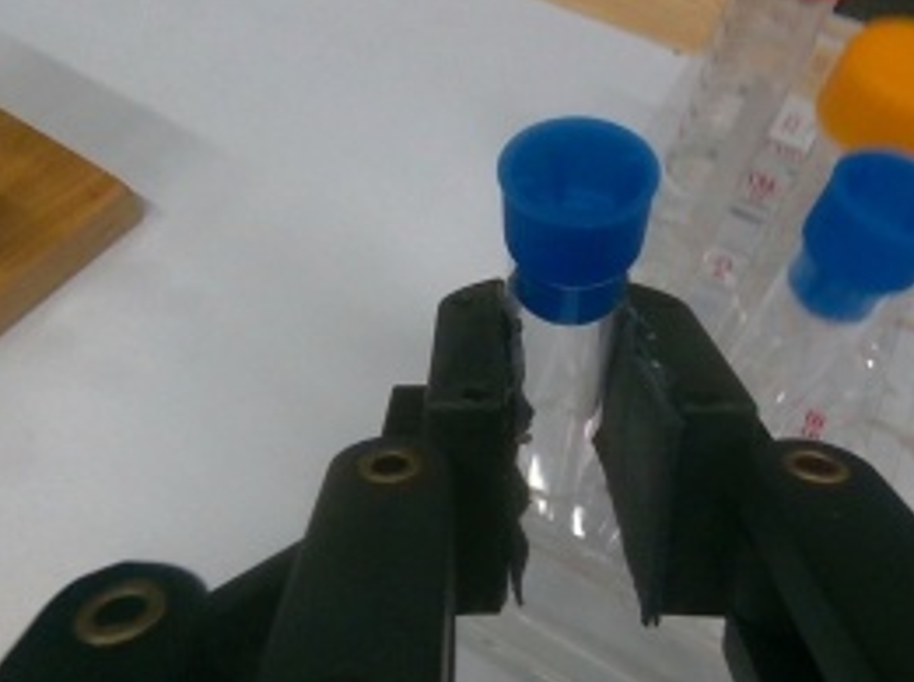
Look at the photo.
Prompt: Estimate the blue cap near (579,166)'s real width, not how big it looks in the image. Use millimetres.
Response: 12 millimetres

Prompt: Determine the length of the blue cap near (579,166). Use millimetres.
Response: 20 millimetres

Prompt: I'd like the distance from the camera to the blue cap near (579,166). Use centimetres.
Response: 6.8 centimetres

